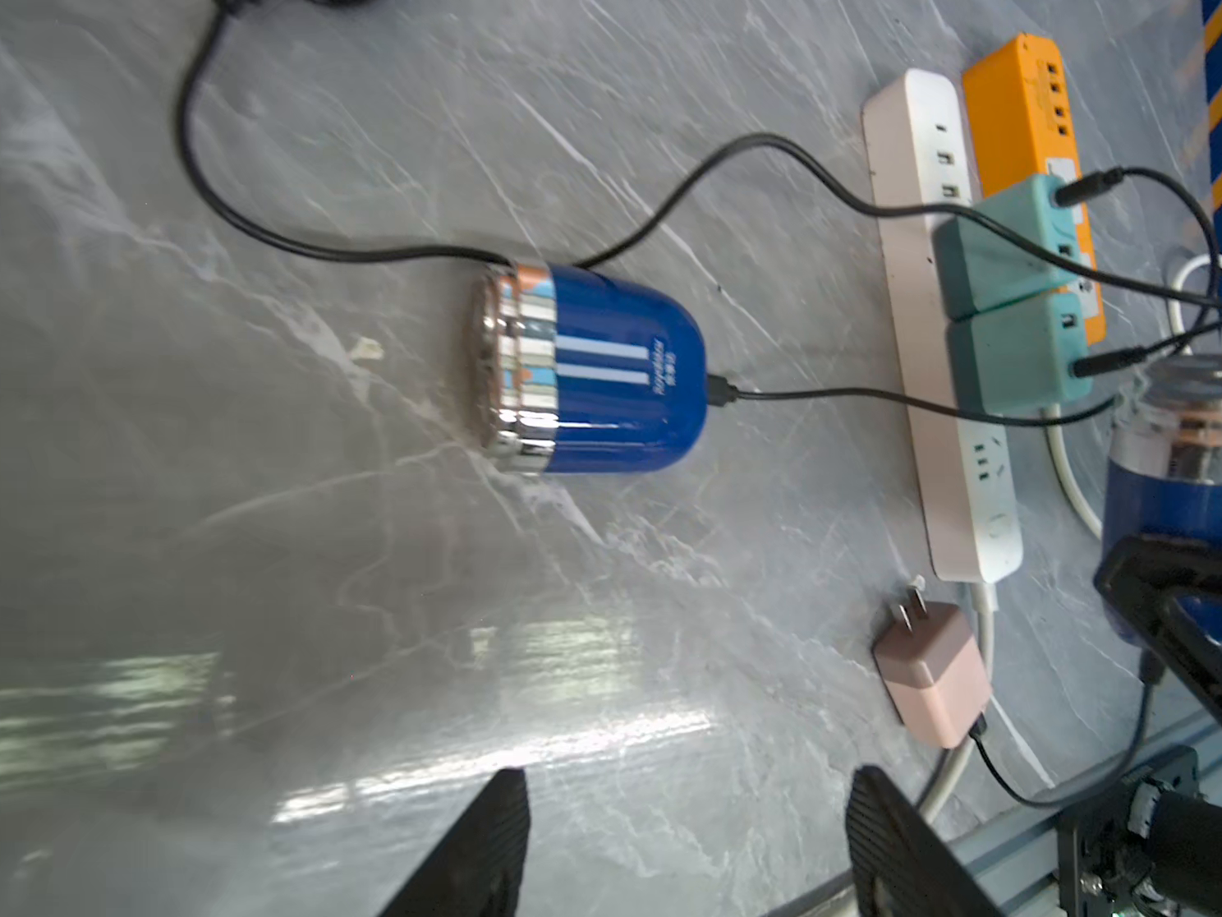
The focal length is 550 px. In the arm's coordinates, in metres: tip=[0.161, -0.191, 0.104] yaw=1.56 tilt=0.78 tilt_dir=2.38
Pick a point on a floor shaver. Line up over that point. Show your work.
Floor shaver: at (597, 371)
Spot straight below the gripper: (529, 678)
Error right in the image ≈ 0.005 m
Error up in the image ≈ 0.083 m
Image right, in the arm's axes = (cos(yaw), sin(yaw)) = (cos(1.56), sin(1.56)) = (0.011, 1.000)
Image up, in the arm's axes = (-sin(yaw), cos(yaw)) = (-1.000, 0.011)
Move = error right * image right + error up * image up = 0.005 * (0.011, 1.000) + 0.083 * (-1.000, 0.011) = (-0.083, 0.006) m
Goal = tip + move = (0.161, -0.191) + (-0.083, 0.006) = (0.078, -0.185) m
Length of the move = sqrt((-0.083)^2 + 0.006^2) = 0.083 m
Lined up already (within 0.02 m)? 0.083 >= 0.02, so no
